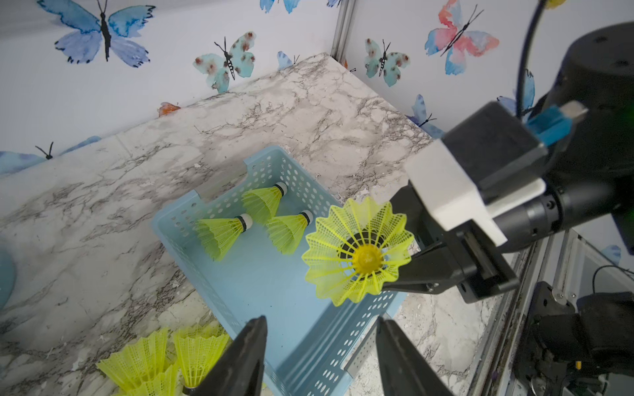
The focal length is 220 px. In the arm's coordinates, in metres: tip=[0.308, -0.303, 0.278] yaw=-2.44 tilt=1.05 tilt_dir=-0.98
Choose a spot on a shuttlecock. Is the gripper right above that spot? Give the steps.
Shuttlecock: at (285, 227)
Spot straight below the gripper: (284, 347)
Error right in the picture ≈ -0.014 m
Error up in the picture ≈ 0.158 m
Picture right, in the arm's axes = (cos(yaw), sin(yaw)) = (cos(-2.44), sin(-2.44)) = (-0.764, -0.645)
Picture up, in the arm's axes = (-sin(yaw), cos(yaw)) = (0.645, -0.764)
Move = error right × picture right + error up × picture up = -0.014 × (-0.764, -0.645) + 0.158 × (0.645, -0.764) = (0.113, -0.112) m
New position = tip + move = (0.308, -0.303) + (0.113, -0.112) = (0.421, -0.415) m
Length of the move = √(0.113² + (-0.112)²) = 0.159 m
Lined up (within 0.02 m)? 0.159 ≥ 0.02, so no
